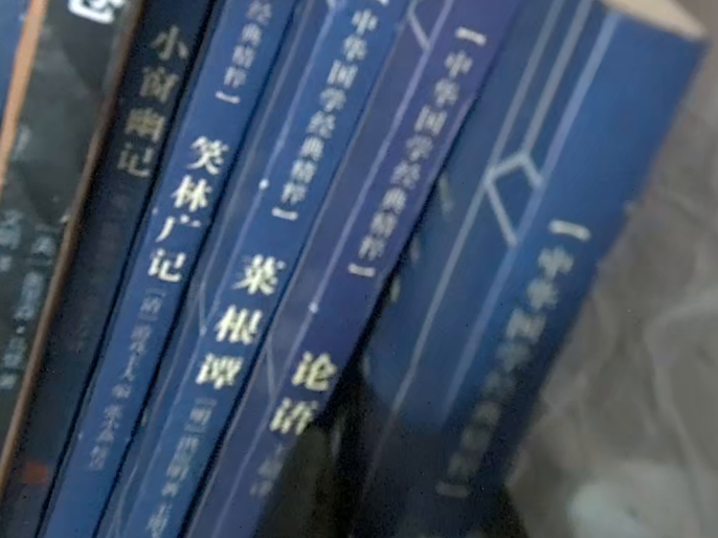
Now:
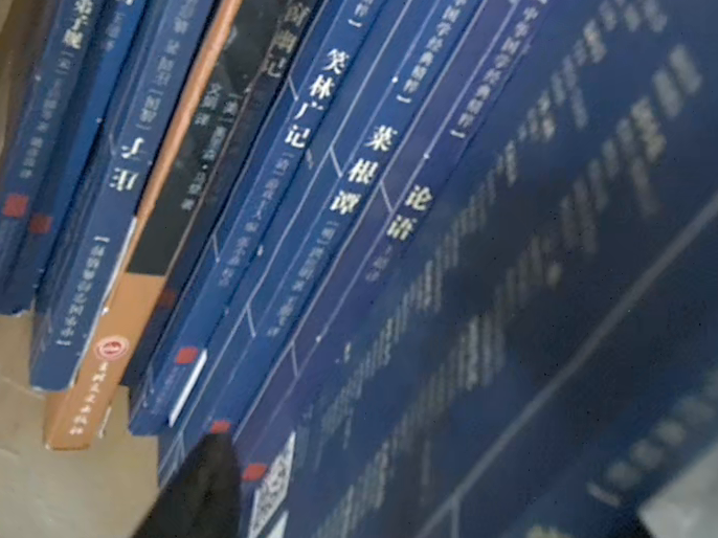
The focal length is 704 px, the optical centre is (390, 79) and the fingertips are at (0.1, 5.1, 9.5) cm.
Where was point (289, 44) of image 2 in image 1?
[155, 128]
